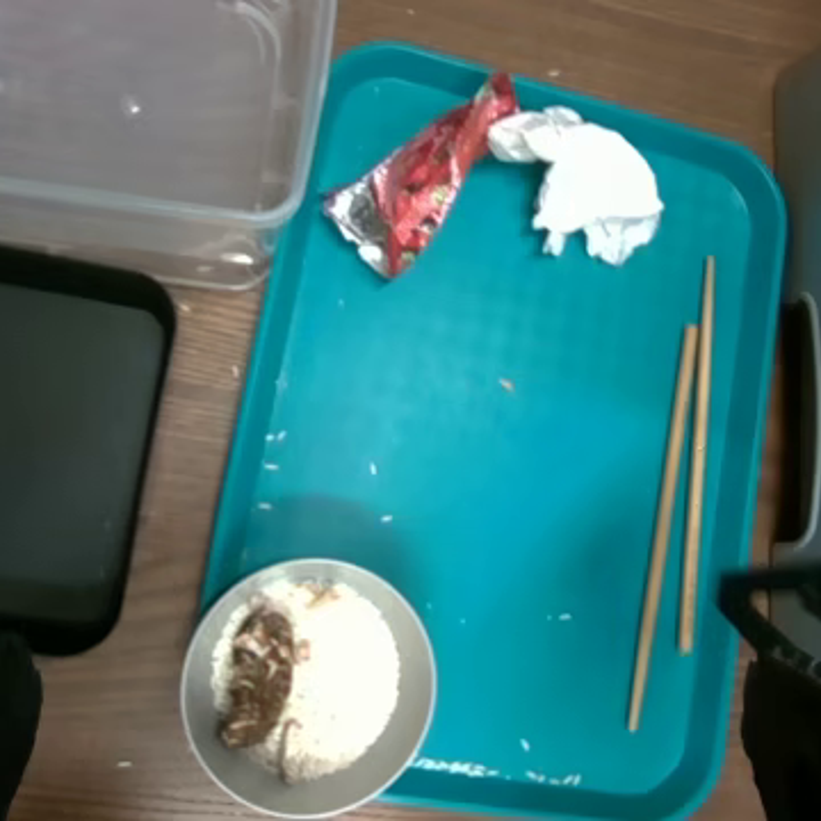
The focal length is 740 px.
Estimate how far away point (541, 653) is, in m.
0.417
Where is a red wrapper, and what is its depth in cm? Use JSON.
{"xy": [388, 208], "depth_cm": 40.1}
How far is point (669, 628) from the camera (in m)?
0.434
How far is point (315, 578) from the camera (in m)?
0.381
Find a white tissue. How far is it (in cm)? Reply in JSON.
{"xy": [598, 192], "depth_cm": 41.5}
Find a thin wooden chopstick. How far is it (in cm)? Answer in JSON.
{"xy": [689, 338], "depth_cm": 45.5}
